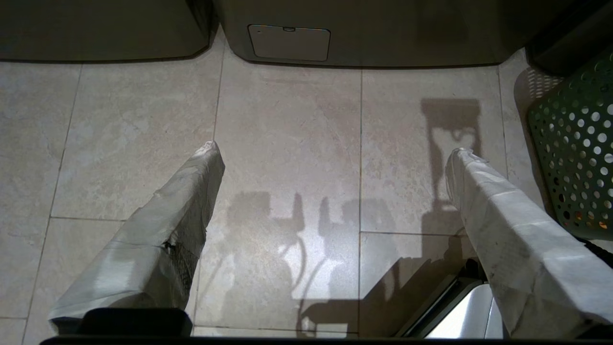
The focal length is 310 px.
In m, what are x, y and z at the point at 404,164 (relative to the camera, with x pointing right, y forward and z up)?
(0.216, 0.689, 0.022)

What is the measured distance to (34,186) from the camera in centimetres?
65.6

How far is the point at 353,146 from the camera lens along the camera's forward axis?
695mm

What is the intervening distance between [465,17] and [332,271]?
0.547 metres

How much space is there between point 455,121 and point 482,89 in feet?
0.356

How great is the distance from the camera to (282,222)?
0.655m

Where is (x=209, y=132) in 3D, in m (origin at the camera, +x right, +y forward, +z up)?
(-0.222, 0.692, 0.094)

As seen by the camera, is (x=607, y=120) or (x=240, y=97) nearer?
(x=607, y=120)

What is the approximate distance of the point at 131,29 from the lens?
0.605 meters

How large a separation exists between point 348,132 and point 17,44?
73.1cm

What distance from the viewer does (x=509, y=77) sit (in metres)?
0.733

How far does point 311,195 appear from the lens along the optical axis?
2.198ft

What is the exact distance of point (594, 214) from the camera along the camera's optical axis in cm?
56.4

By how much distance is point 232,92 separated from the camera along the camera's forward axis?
2.345ft

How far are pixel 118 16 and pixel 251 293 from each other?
0.589m

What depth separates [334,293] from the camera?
629 mm

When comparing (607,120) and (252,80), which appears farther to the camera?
(252,80)

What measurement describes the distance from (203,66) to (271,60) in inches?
6.52

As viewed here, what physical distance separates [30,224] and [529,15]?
107.7cm

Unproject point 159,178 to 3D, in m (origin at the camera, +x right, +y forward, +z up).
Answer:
(-0.321, 0.665, -0.010)

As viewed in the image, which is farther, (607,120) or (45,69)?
(45,69)
